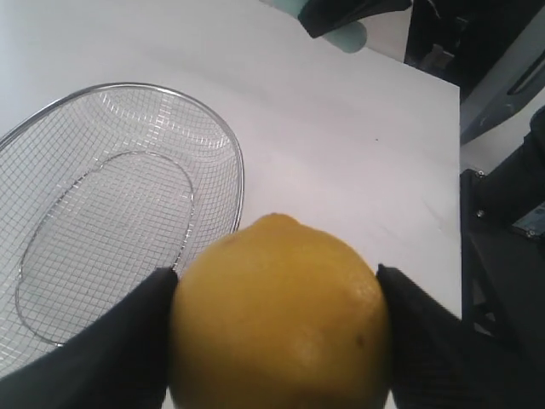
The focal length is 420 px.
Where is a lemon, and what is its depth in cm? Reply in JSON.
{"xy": [281, 327], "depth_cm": 8.6}
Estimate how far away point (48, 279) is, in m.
0.360
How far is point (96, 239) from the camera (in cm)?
38.9
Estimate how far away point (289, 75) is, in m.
0.622
